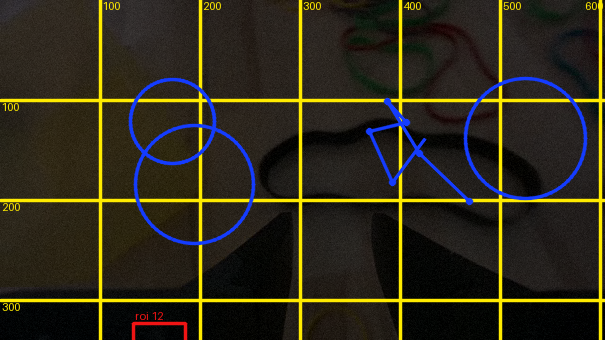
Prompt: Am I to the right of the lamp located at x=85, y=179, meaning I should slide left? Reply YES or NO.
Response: YES

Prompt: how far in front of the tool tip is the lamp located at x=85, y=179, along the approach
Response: 0.113 meters

